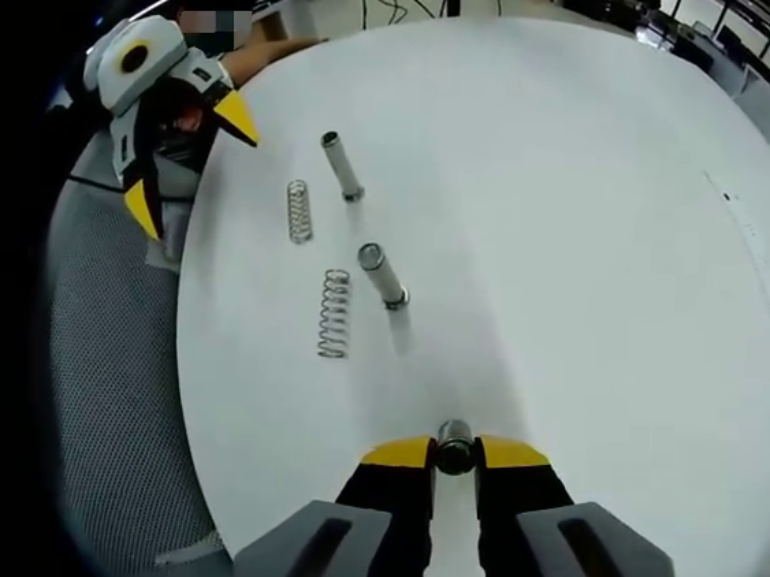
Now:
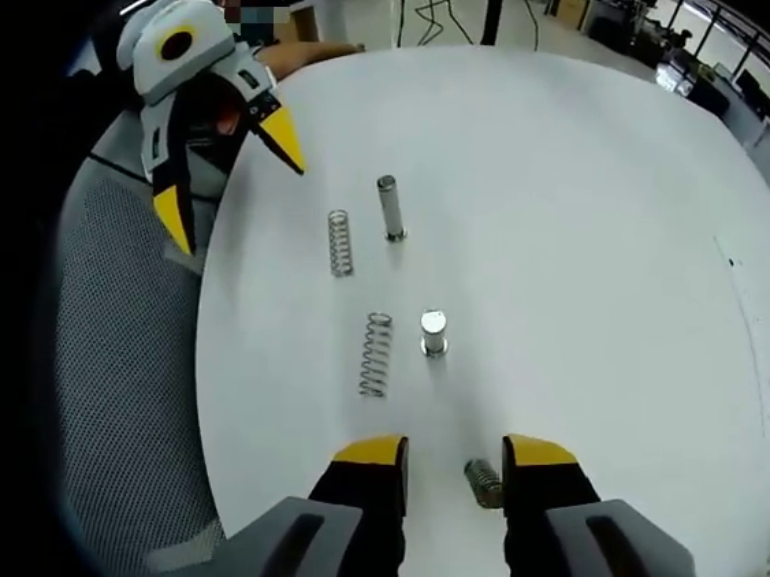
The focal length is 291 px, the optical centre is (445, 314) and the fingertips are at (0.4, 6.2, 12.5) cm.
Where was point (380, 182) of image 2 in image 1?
[326, 138]
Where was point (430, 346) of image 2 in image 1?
[388, 297]
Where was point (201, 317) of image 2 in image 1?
[181, 311]
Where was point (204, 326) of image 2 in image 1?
[183, 318]
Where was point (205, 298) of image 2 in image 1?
[183, 292]
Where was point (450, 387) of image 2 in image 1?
[414, 339]
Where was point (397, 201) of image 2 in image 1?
[344, 156]
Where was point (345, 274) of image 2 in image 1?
[304, 239]
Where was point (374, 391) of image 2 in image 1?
[333, 351]
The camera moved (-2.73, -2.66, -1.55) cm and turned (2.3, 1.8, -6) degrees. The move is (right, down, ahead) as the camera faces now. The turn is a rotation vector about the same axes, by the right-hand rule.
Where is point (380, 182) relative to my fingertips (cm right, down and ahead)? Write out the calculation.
In image 1: (326, 138)
Lens distortion: too large to triangulate
Depth by eye ≈ 15.6 cm
Right of the camera ≈ -3.8 cm
Down from the camera ≈ -7.7 cm
From the fingertips = (right, down, depth) - fingertips = (-3.8, -7.7, 15.6) - (0.4, 6.2, 12.5) = (-4.2, -13.9, 3.1) cm
Between the fingers? no
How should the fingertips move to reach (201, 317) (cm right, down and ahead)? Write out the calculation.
In image 1: (181, 311)
Lens distortion: too large to triangulate
Depth by eye ≈ 18.3 cm
Right of the camera ≈ -20.8 cm
Down from the camera ≈ 0.3 cm
From the fingertips = (right, down, depth) - fingertips = (-20.8, 0.3, 18.3) - (0.4, 6.2, 12.5) = (-21.2, -5.9, 5.8) cm
Between the fingers? no
